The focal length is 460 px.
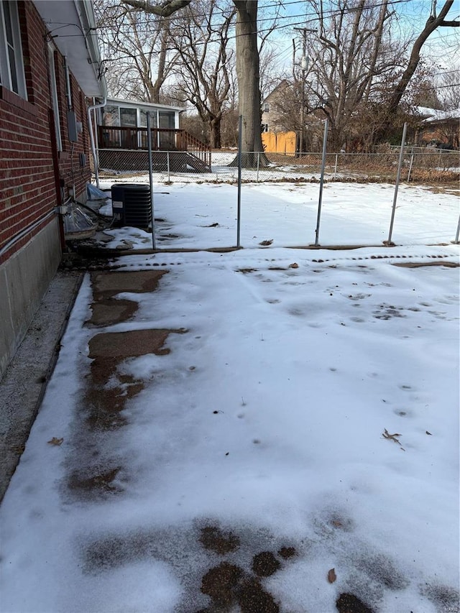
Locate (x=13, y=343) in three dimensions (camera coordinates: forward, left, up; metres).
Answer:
(3.38, 1.58, -0.27)

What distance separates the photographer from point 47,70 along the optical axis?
6.66 metres

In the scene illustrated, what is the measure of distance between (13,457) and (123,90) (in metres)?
45.8

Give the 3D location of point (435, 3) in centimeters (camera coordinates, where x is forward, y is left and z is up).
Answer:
(2623, -1163, 1719)

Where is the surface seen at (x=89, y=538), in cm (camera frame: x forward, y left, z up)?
(185, 56, -93)

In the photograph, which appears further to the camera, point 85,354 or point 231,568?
point 85,354

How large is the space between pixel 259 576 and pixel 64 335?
2.66 m

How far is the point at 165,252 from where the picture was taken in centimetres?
664

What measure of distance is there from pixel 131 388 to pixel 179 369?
38 centimetres

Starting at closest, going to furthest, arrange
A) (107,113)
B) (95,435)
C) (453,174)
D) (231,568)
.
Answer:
(231,568), (95,435), (453,174), (107,113)

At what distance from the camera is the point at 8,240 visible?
3.54 meters

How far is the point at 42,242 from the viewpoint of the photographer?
4.88 metres

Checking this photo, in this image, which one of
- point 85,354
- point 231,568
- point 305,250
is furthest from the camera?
point 305,250

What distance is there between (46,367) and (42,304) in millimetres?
1444

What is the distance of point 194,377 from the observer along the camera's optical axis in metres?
3.14

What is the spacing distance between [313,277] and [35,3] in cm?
479

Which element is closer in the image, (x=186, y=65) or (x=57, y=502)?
(x=57, y=502)

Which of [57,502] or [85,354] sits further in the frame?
[85,354]

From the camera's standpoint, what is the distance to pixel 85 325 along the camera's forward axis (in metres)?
4.05

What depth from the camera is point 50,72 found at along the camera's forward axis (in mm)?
7121

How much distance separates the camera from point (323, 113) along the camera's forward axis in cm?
3130

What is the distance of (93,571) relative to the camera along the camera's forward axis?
1708mm

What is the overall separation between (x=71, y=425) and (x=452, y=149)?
32.9 m
